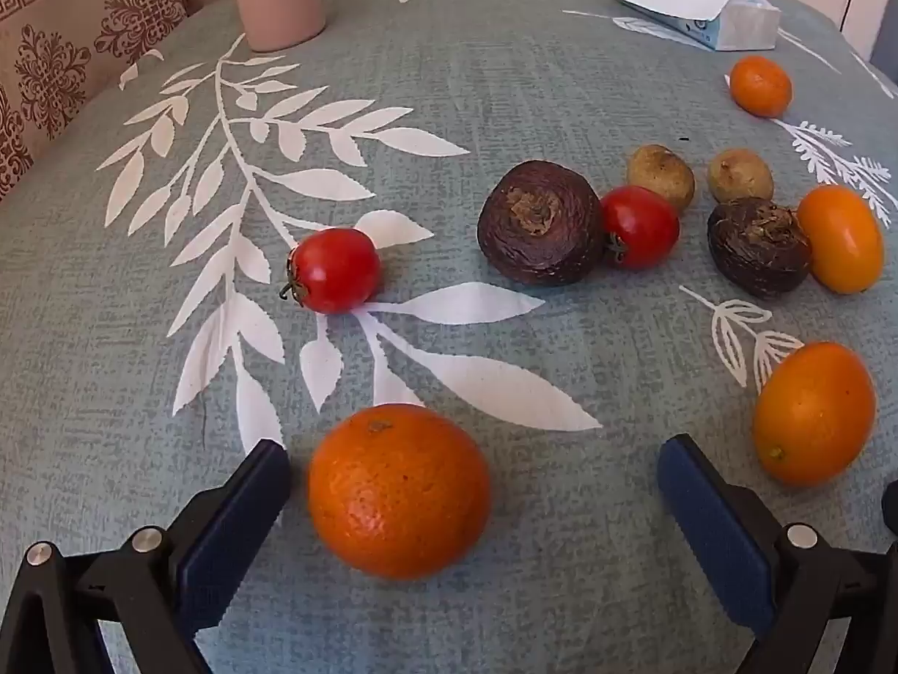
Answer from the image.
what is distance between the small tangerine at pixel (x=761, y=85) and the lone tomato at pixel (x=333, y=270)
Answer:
Around 24.1 centimeters
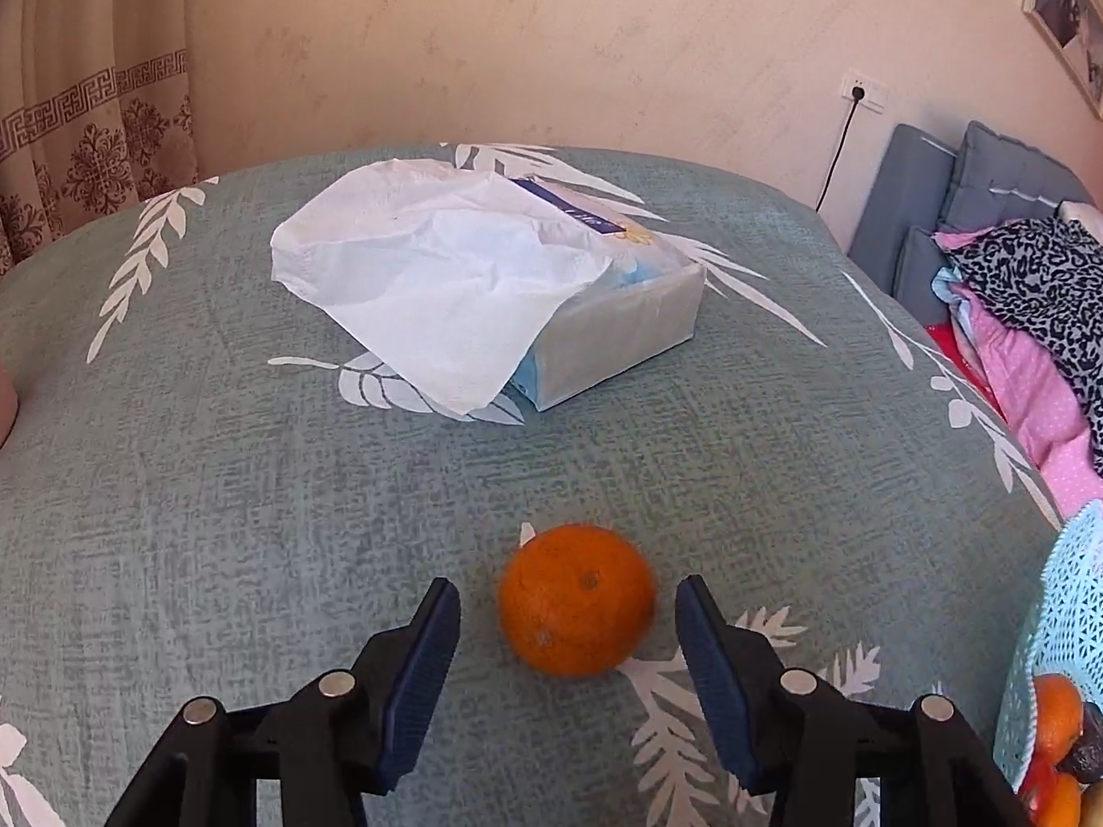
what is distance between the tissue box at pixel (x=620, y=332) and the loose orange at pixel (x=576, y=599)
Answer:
Around 10.5 centimeters
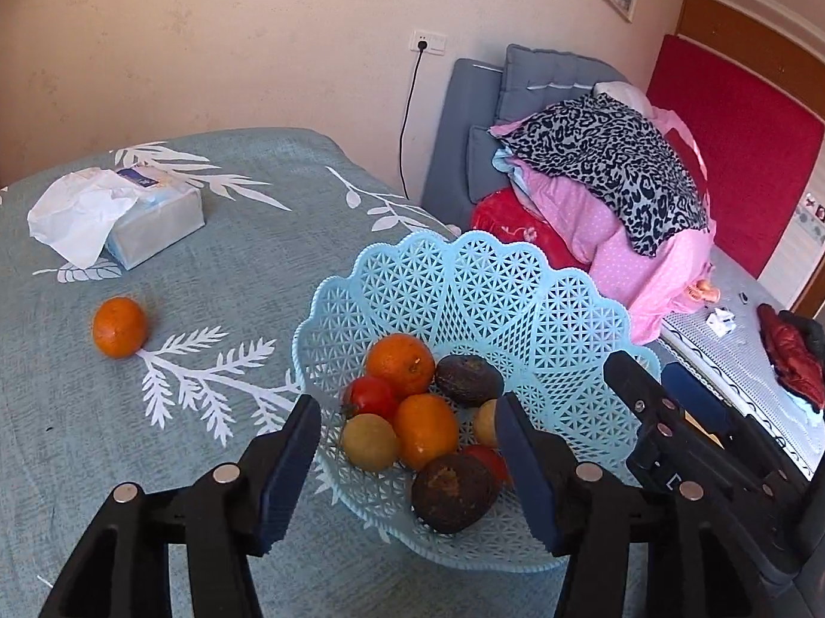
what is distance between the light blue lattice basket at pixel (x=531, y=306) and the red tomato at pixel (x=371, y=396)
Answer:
Around 14.4 centimeters
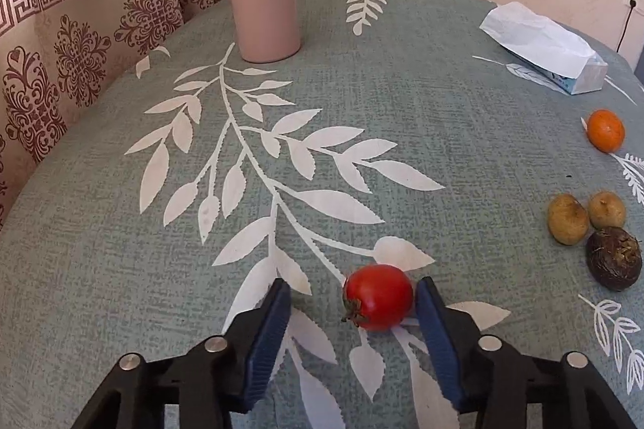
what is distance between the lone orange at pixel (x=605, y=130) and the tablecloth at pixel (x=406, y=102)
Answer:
Around 17.7 centimeters
